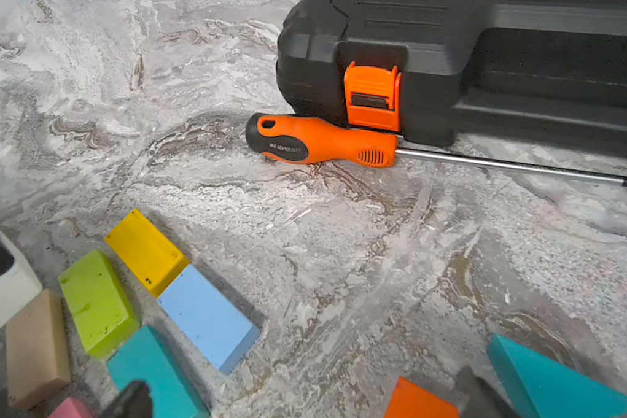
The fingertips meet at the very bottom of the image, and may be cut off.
Compute the distance from the fingertips to the yellow block seen at (x=144, y=249). (Unit: meters)
Answer:
0.213 m
Tool tip moves 0.062 m along its heading. Still short of the light blue block seen at (x=193, y=303) afterwards? Answer yes or no.
Answer:
Yes
Would a 0.09 m advance of the TCP along its approach vector fall short of the screwdriver? Answer yes or no.
Answer:
Yes
L/R offset to the screwdriver from the tips (meters)?
Answer:
Left 0.011 m
How far is the teal block seen at (x=562, y=402) from where the fingertips are (meters)?
Answer:
0.138 m
Does the light blue block seen at (x=193, y=303) sit on the left-hand side of the gripper in this picture? Answer yes or no.
Answer:
Yes
